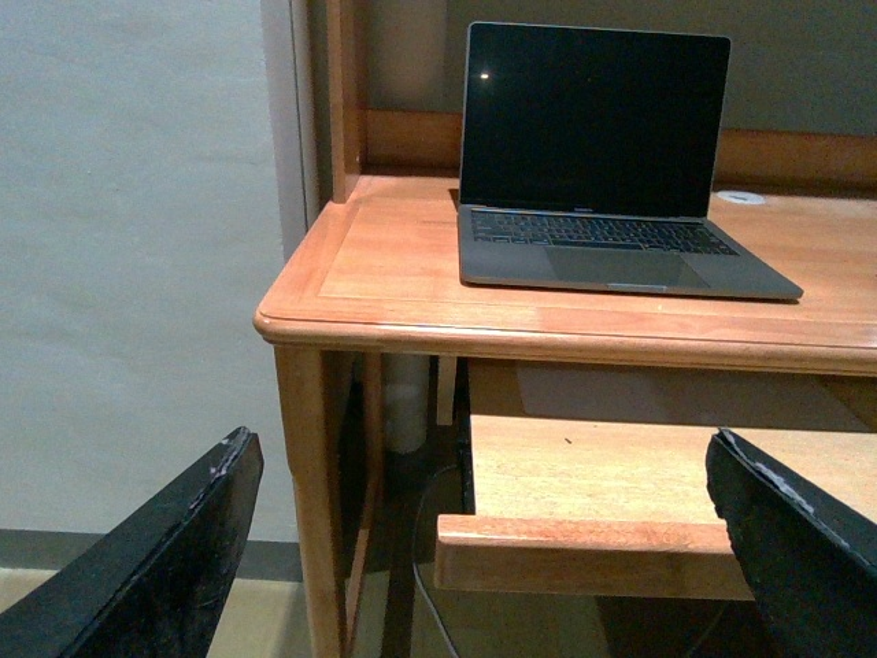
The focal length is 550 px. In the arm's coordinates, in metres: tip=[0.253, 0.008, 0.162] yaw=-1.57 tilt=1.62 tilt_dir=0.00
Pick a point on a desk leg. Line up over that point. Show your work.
Desk leg: pixel (306, 370)
Going straight down, the gripper lands: below the image
Error right in the image ≈ -0.105 m
Error up in the image ≈ 0.290 m
Image right, in the arm's axes = (cos(yaw), sin(yaw)) = (cos(-1.57), sin(-1.57)) = (0.001, -1.000)
Image up, in the arm's axes = (-sin(yaw), cos(yaw)) = (1.000, 0.001)
Move = error right × image right + error up × image up = -0.105 × (0.001, -1.000) + 0.290 × (1.000, 0.001) = (0.290, 0.105) m
Target = tip + move = (0.253, 0.008) + (0.290, 0.105) = (0.543, 0.113) m
Length of the move = √(0.290² + 0.105²) = 0.308 m
Lined up before moving (within 0.02 m)? 0.308 ≥ 0.02, so no
